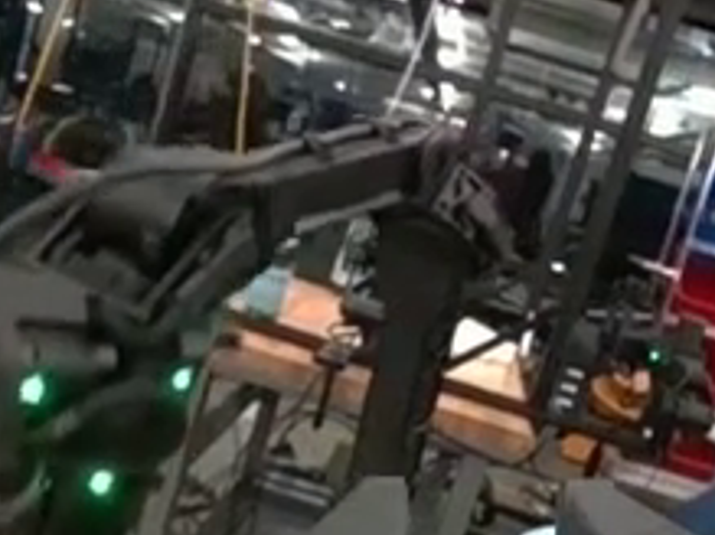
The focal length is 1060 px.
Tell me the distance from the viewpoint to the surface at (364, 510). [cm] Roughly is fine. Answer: 9 centimeters
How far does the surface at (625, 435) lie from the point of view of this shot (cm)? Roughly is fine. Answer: 217 centimeters
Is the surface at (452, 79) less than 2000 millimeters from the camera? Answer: nope
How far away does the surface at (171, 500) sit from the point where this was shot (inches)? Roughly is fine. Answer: 84 inches
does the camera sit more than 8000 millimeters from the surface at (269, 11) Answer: nope
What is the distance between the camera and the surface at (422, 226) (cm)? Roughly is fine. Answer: 67 centimeters
